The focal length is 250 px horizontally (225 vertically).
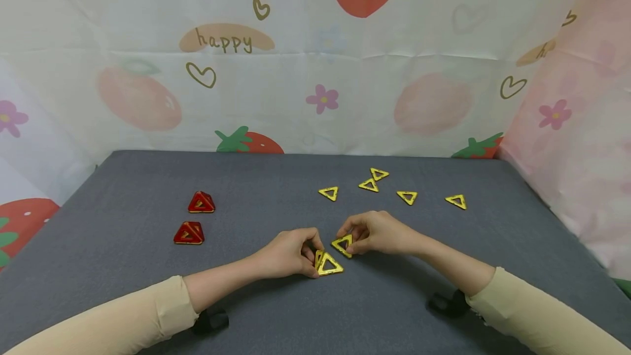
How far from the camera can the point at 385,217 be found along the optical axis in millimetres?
400

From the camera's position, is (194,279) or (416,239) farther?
(416,239)

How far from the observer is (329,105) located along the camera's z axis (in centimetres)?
55.2

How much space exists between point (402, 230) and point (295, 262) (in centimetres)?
16.7

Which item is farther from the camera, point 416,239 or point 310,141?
point 310,141

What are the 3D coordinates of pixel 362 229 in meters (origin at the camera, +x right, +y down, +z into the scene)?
(0.076, 0.101, 0.442)

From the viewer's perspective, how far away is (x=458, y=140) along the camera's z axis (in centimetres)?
61.9

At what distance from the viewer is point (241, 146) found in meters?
0.63

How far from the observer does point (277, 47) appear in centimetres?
44.7

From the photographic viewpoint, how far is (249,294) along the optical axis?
0.40 m

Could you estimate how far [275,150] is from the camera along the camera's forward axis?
2.103 feet

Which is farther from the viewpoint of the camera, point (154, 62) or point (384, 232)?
point (154, 62)

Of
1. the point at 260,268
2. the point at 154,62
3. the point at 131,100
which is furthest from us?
the point at 131,100

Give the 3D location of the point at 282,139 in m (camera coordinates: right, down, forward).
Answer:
(-0.089, -0.104, 0.614)

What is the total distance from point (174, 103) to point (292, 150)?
276 millimetres

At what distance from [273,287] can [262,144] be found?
36.9cm

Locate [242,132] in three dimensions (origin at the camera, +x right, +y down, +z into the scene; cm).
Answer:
(-18.0, -11.8, 59.4)

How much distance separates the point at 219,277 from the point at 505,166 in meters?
0.72

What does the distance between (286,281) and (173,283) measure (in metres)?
0.17

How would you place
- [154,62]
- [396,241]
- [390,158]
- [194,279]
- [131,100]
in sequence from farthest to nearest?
[390,158]
[131,100]
[154,62]
[396,241]
[194,279]

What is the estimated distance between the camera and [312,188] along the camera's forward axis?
0.57 m

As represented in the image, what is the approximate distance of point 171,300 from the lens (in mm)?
278

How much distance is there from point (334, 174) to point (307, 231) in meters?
0.22
